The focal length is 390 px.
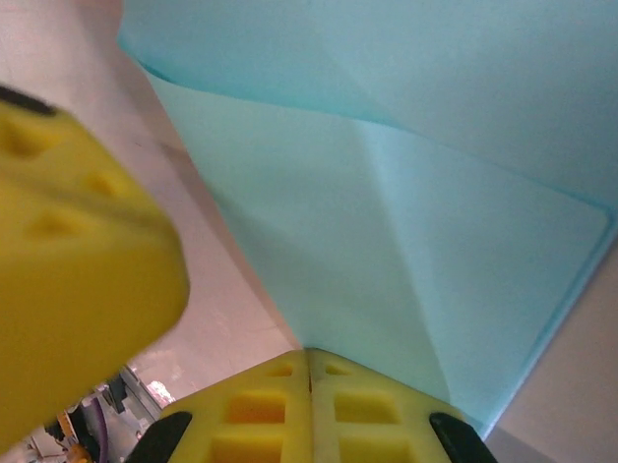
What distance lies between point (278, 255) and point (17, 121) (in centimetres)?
5.3

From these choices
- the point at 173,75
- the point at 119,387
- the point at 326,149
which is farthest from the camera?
the point at 119,387

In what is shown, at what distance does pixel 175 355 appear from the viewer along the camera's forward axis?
175 mm

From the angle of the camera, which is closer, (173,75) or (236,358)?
(173,75)

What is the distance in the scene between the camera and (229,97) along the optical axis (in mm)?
78

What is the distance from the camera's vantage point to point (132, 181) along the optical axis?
0.059 meters

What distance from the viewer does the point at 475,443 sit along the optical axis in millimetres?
56

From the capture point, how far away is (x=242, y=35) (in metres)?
0.069

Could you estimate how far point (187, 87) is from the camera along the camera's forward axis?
0.286 ft

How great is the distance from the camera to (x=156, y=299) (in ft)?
0.168

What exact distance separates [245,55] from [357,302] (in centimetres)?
5.1

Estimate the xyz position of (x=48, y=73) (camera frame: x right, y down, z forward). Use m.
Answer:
(-0.109, -0.066, 0.159)

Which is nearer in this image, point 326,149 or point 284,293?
point 326,149

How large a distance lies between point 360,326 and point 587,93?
0.176 feet

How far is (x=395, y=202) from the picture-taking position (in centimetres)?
6.0

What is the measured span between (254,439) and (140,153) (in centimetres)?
9.7

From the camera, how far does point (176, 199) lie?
0.116m

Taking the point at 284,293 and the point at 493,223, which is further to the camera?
the point at 284,293

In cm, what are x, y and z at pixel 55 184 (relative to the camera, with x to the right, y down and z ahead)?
(-3.4, -0.6, 5.0)

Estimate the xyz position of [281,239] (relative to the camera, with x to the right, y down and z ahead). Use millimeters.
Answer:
(-6, 2, 84)

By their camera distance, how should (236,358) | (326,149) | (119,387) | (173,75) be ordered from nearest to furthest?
(326,149), (173,75), (236,358), (119,387)

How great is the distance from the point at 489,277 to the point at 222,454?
0.160 ft
